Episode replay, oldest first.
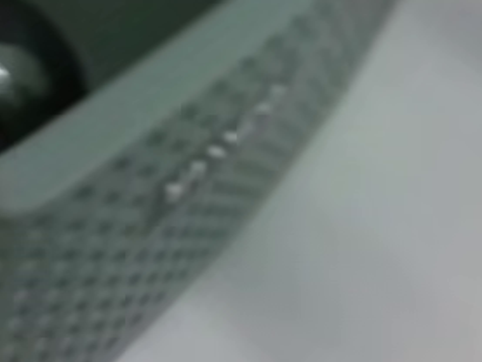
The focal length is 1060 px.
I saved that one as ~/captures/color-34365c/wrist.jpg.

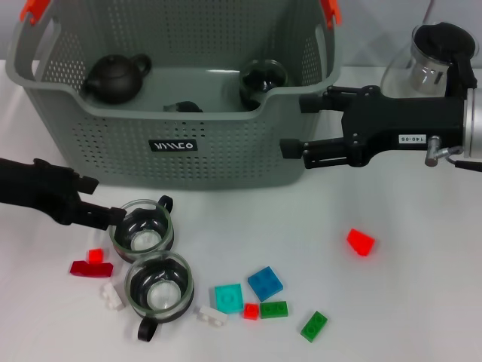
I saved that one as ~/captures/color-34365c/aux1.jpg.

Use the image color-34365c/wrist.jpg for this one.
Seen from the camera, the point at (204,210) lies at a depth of 27.2 centimeters.
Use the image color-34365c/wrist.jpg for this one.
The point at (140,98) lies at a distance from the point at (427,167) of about 24.6 centimeters.
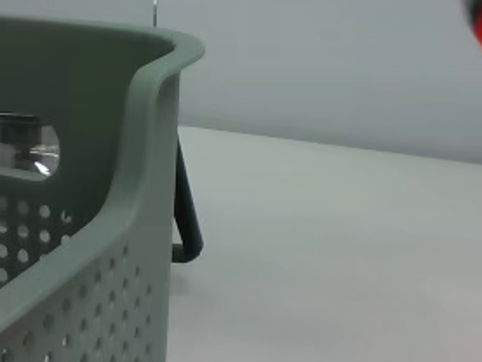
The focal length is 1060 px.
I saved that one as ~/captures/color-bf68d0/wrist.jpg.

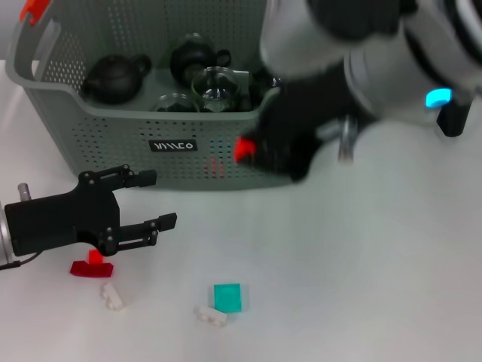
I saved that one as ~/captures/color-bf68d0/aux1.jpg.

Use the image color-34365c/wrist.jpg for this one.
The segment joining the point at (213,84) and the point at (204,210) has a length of 9.6 centimeters.
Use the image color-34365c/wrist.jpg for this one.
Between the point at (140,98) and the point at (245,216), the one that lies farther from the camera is the point at (245,216).
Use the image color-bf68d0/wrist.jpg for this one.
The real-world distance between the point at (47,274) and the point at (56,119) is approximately 14.6 centimeters.
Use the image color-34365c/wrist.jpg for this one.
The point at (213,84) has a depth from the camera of 18.0 centimeters.
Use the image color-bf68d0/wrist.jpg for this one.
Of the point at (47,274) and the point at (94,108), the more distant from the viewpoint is the point at (94,108).
